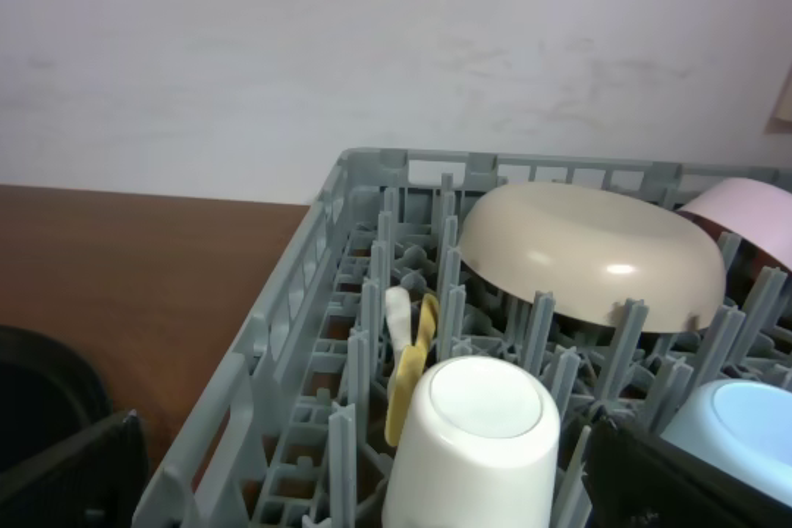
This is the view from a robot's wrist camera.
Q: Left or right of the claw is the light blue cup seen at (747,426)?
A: right
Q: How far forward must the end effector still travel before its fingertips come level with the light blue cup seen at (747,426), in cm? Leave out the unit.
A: 6.6
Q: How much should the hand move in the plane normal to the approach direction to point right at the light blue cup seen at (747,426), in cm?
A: 14.4 to the right, 5.9 down
